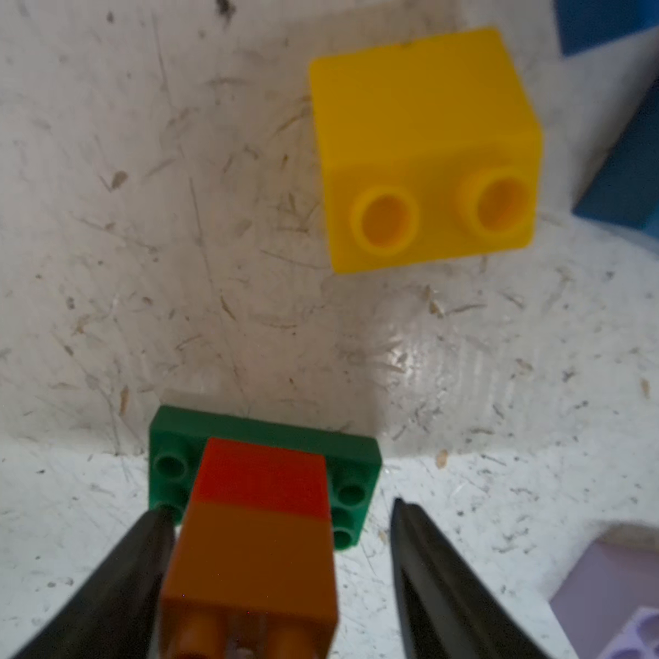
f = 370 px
[request] Suppose the yellow brick at pixel (463, 200) gets flicked horizontally so it crosses the whole picture before leaving. Does it go right or left?
a: right
b: left
[reply] b
[request] In a depth visualization where nearer surfaces are drawn brighter, which would appear brighter, the yellow brick at pixel (463, 200) or the lilac studded plastic brick at pixel (636, 607)?
a: the yellow brick
b: the lilac studded plastic brick
[reply] a
[request] Which would survive longer if the image were gradually cropped from the left: the yellow brick at pixel (463, 200) or the lilac studded plastic brick at pixel (636, 607)?
a: the yellow brick
b: the lilac studded plastic brick
[reply] b
[request] Swiping the lilac studded plastic brick at pixel (636, 607) toward the gripper: right or left, from the camera's view?
a: right
b: left
[reply] b
